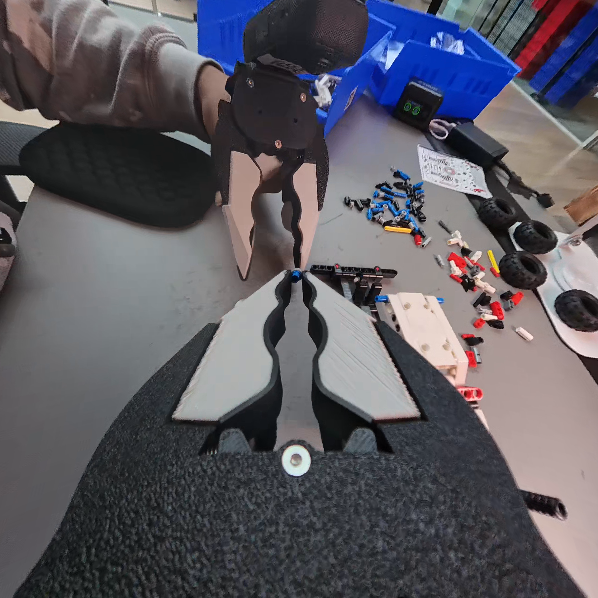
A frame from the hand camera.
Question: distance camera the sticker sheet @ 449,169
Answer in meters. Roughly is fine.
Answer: approx. 0.45 meters

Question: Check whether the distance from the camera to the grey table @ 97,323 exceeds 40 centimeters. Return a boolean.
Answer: false

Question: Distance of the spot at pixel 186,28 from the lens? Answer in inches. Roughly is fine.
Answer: approx. 19 inches

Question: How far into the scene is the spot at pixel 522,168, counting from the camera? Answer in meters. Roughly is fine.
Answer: approx. 2.19 meters

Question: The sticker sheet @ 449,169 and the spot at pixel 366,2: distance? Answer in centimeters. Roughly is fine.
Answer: approx. 41 centimeters

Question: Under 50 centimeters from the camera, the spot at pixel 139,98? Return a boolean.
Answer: true

